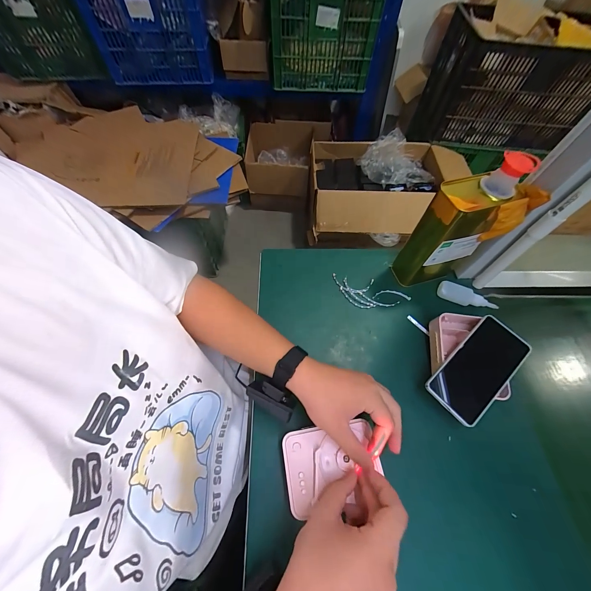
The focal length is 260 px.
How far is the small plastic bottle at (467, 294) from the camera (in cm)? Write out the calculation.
Edges: (437, 287), (498, 308)
True size: about 12.6 cm
Size in the image = sqrt((498 - 437)^2 + (308 - 287)^2) = 65 px
Depth = focal length * true size / size in the image = 260 * 12.6 / 65 = 50.4 cm
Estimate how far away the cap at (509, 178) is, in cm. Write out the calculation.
Edges: (528, 153), (490, 197)
True size: about 7.9 cm
Size in the image = sqrt((528 - 490)^2 + (197 - 153)^2) = 58 px
Depth = focal length * true size / size in the image = 260 * 7.9 / 58 = 35.4 cm
